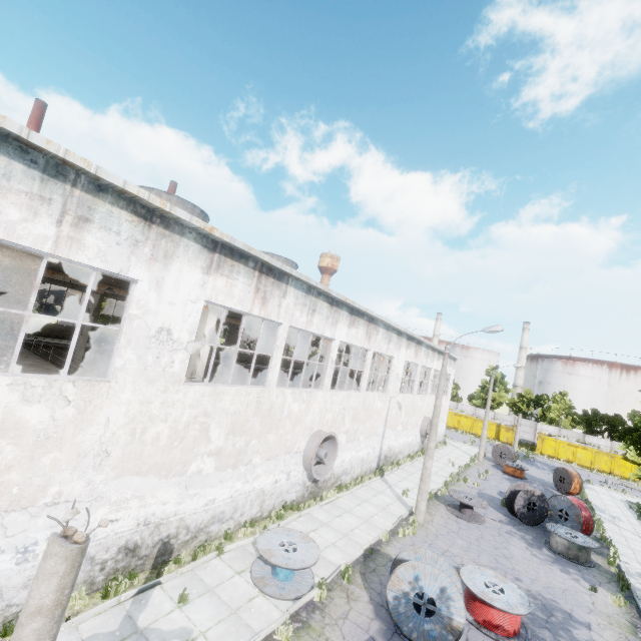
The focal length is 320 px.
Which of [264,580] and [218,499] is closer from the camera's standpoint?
[264,580]

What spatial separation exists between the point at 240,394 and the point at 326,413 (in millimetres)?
6000

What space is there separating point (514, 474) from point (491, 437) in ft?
64.2

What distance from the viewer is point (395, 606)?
8984 millimetres

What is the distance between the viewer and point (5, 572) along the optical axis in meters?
6.73

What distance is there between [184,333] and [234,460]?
5.21 m

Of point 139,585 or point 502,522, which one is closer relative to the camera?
point 139,585

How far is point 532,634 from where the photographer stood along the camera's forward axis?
9.98m

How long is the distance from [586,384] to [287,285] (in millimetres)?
84409

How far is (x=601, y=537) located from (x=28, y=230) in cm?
2892

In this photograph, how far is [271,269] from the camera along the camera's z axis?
39.4 feet

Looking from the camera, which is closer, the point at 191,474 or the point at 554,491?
the point at 191,474

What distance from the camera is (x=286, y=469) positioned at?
1408cm

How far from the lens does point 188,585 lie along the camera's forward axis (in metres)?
9.06

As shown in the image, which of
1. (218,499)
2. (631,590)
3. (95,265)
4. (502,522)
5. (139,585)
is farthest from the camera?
(502,522)

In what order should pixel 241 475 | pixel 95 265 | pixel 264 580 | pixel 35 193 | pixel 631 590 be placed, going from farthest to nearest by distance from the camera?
pixel 631 590
pixel 241 475
pixel 264 580
pixel 95 265
pixel 35 193

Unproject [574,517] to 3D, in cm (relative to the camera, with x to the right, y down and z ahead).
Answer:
(1402, 1087, 1770)

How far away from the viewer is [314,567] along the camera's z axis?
1095cm

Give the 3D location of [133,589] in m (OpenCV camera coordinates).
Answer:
(-4.88, 7.03, 8.38)

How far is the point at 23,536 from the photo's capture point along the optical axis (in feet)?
22.6

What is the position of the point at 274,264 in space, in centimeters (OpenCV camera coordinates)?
(-164, -199, 1150)

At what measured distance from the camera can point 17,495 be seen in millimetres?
6746

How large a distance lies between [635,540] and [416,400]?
1515cm
